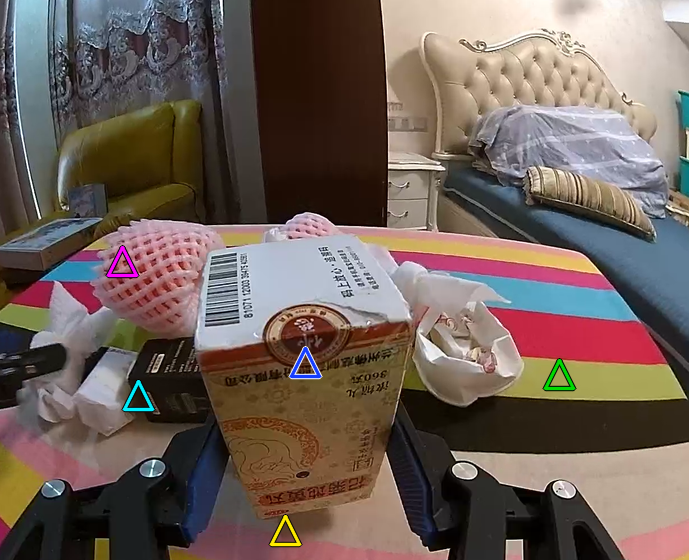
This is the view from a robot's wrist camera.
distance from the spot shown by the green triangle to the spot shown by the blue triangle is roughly 22.9 cm
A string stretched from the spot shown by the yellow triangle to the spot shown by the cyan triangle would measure 11.4 cm.
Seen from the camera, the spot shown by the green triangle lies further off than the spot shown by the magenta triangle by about 4.0 cm.
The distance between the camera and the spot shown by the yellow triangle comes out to 12.9 cm.
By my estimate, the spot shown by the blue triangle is 7.6 cm from the camera.
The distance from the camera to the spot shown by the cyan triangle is 16.8 cm.
